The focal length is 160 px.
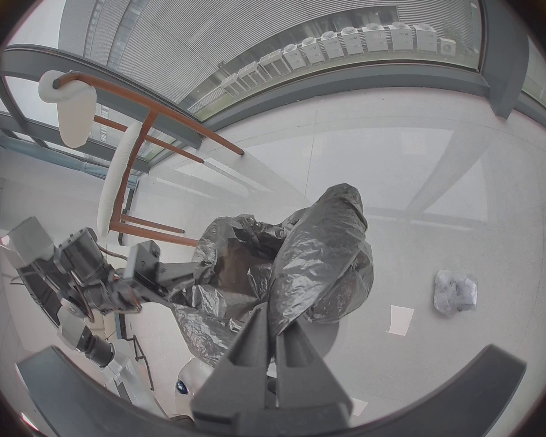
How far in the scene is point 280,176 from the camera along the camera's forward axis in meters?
0.516

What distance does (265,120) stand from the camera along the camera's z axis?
613 mm

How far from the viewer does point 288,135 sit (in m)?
0.528

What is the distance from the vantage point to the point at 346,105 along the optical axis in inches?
16.46

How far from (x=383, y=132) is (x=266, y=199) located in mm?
413

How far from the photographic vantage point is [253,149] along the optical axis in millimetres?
615

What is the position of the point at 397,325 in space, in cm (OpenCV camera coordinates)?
(29.3, 24.6, 25.8)

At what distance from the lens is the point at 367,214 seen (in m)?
0.354

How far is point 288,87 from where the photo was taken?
50.6 cm

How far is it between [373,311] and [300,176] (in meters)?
0.421

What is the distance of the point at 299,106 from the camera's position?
0.521m

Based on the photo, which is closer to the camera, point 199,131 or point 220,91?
point 199,131

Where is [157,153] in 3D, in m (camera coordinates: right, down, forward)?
(-1.282, -0.735, 1.432)

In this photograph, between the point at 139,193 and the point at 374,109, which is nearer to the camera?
the point at 374,109

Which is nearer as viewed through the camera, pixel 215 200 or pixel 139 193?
pixel 215 200

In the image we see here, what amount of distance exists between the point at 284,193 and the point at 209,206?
40.9 centimetres

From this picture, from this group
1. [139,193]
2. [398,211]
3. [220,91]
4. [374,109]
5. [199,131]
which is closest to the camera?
[398,211]

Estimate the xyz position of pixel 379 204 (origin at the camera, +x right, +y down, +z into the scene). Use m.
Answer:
(0.259, -0.035, 0.338)

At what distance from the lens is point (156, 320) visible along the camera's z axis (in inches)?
37.17

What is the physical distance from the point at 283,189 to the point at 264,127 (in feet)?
1.027

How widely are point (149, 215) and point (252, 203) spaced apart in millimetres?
1389

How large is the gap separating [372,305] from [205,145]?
3.579 feet

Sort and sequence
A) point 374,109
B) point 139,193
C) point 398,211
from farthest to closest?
point 139,193
point 374,109
point 398,211
